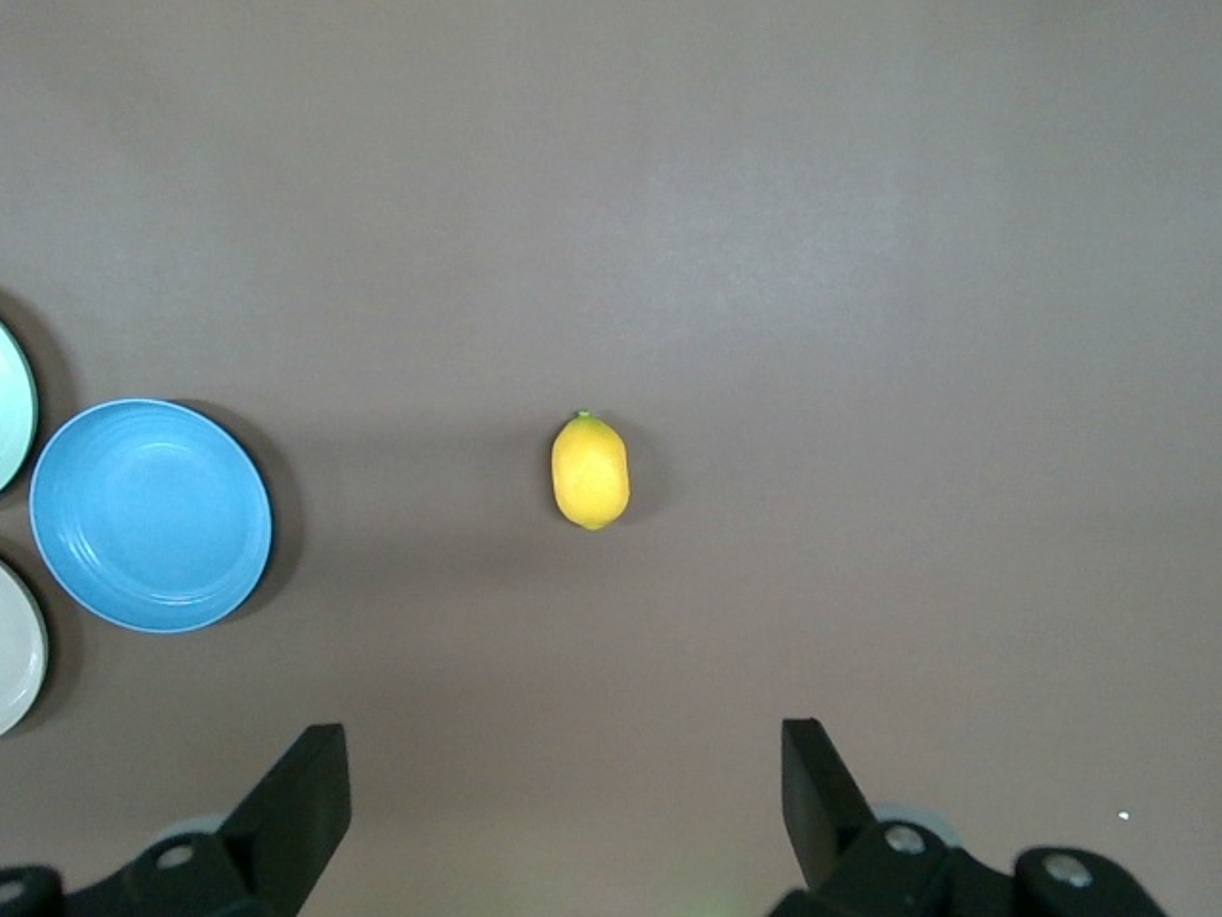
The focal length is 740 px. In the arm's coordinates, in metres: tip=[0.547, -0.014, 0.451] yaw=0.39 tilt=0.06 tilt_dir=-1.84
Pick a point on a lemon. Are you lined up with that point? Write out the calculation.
Lemon: pixel (587, 449)
Where the gripper would land: (614, 455)
Offset right in the image ≈ -0.021 m
Offset up in the image ≈ 0.005 m
Image right, in the arm's axes = (cos(yaw), sin(yaw)) = (cos(0.39), sin(0.39)) = (0.925, 0.380)
Image up, in the arm's axes = (-sin(yaw), cos(yaw)) = (-0.380, 0.925)
Move = offset right * image right + offset up * image up = -0.021 * (0.925, 0.380) + 0.005 * (-0.380, 0.925) = (-0.021, -0.003) m
Target = tip + move = (0.547, -0.014) + (-0.021, -0.003) = (0.526, -0.017) m
Length of the move = sqrt((-0.021)^2 + (-0.003)^2) = 0.021 m
Lined up (within 0.02 m)? 0.021 >= 0.02, so no
